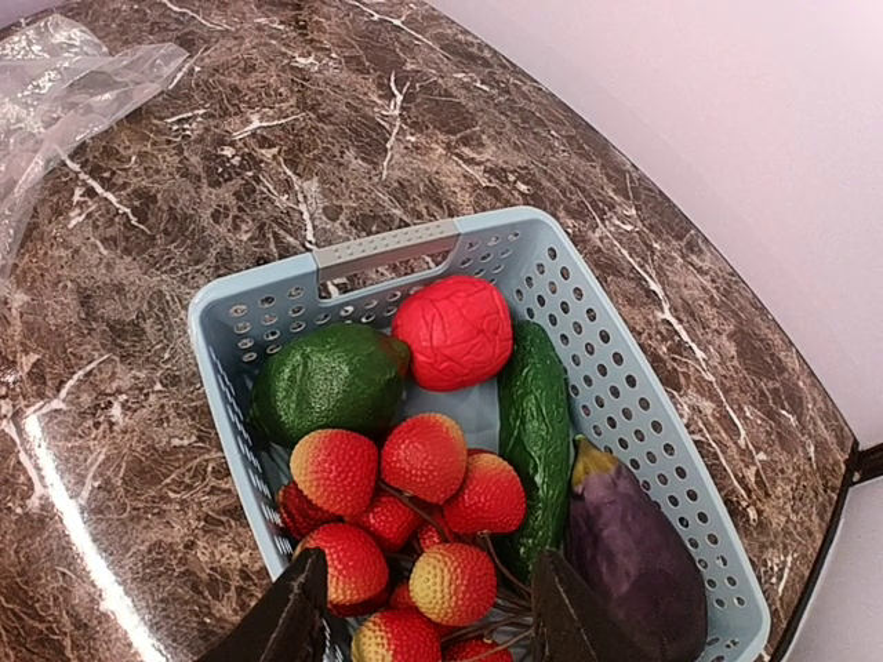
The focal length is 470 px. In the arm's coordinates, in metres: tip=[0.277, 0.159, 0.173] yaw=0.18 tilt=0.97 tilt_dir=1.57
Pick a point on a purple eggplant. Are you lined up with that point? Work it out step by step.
Purple eggplant: pixel (624, 545)
Where the gripper would land if it went straight down: (371, 570)
Error right in the image: about 0.130 m
Error up in the image: about 0.007 m
Image right, in the arm's axes = (cos(yaw), sin(yaw)) = (cos(0.18), sin(0.18)) = (0.984, 0.179)
Image up, in the arm's axes = (-sin(yaw), cos(yaw)) = (-0.179, 0.984)
Move = error right * image right + error up * image up = 0.130 * (0.984, 0.179) + 0.007 * (-0.179, 0.984) = (0.127, 0.030) m
New position = tip + move = (0.277, 0.159) + (0.127, 0.030) = (0.404, 0.189) m
Distance to move = sqrt(0.127^2 + 0.030^2) = 0.130 m
Lined up (within 0.02 m)? 0.130 >= 0.02, so no
